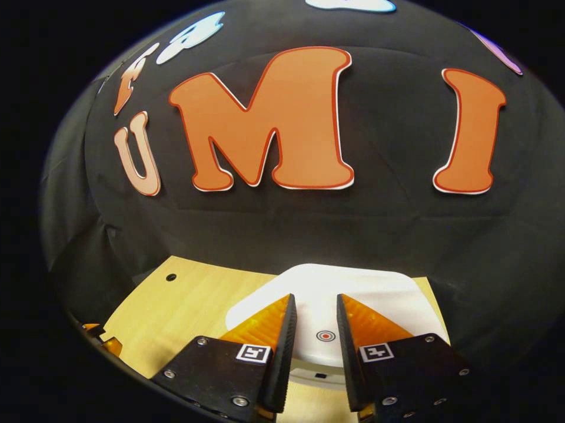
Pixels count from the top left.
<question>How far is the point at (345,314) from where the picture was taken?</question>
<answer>Its depth is about 10.4 centimeters.</answer>
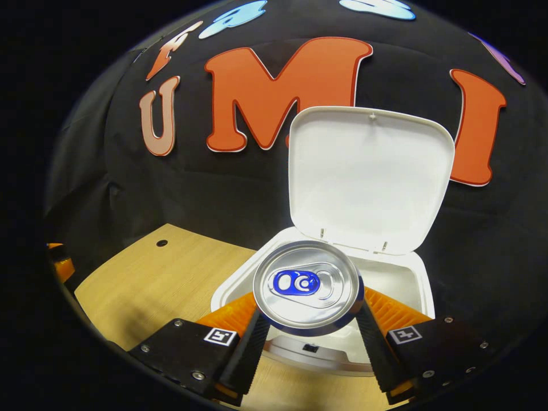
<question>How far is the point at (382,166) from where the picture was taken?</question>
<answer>Its depth is about 16.3 centimeters.</answer>
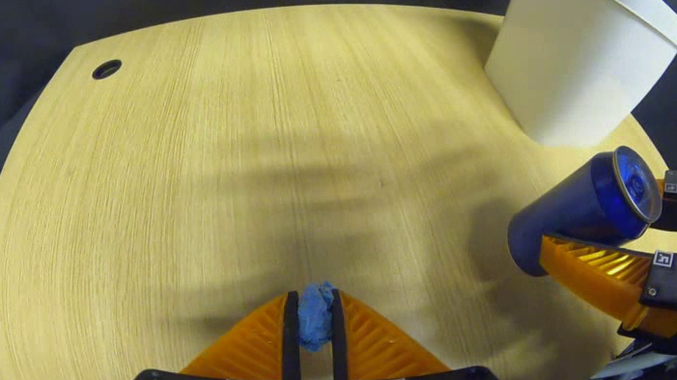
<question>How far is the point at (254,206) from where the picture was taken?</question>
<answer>Its depth is about 20.4 centimeters.</answer>
